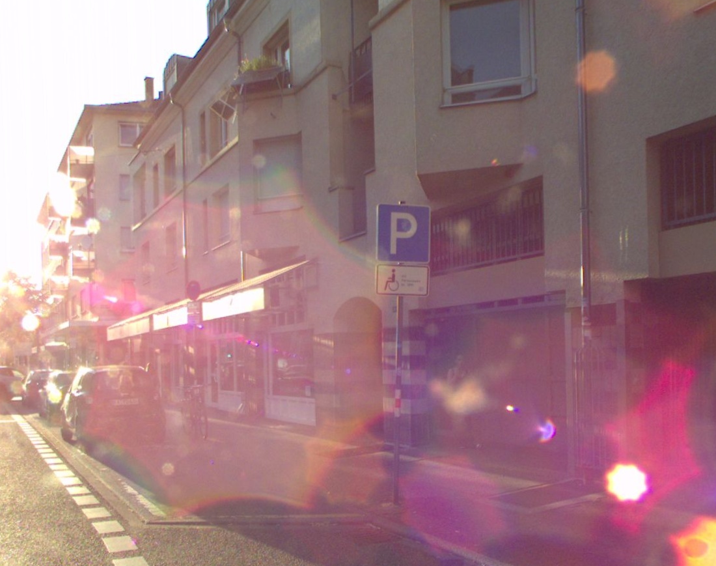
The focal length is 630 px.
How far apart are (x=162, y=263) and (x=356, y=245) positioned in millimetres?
13870

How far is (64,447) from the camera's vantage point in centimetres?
1192

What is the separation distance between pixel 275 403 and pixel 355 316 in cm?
383

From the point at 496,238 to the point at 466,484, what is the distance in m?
4.91

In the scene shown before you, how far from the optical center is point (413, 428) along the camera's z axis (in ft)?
34.8

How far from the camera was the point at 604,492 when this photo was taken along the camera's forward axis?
690 cm

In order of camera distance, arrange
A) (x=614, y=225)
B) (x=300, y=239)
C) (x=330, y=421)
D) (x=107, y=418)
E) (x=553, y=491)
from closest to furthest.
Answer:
(x=553, y=491) < (x=614, y=225) < (x=107, y=418) < (x=330, y=421) < (x=300, y=239)

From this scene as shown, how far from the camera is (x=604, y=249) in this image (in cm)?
770

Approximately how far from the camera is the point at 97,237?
36324mm

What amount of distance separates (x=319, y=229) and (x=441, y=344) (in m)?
3.87

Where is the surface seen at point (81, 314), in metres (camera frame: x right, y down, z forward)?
(-18.60, 2.03, 41.06)

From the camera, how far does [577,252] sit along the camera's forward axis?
26.3 feet

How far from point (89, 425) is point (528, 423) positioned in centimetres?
782

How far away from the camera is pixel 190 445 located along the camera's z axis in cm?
1165

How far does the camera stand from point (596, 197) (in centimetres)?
785

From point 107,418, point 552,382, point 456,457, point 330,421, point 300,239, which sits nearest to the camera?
point 456,457

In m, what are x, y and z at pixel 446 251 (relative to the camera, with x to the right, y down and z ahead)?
(1.59, -0.53, 12.01)

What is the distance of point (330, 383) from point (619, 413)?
6573 mm

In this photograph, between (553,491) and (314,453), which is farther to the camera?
(314,453)

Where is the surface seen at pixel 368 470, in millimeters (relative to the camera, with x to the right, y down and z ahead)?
(129, 2562, 8529)

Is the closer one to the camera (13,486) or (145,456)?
(13,486)

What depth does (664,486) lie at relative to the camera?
7027 millimetres
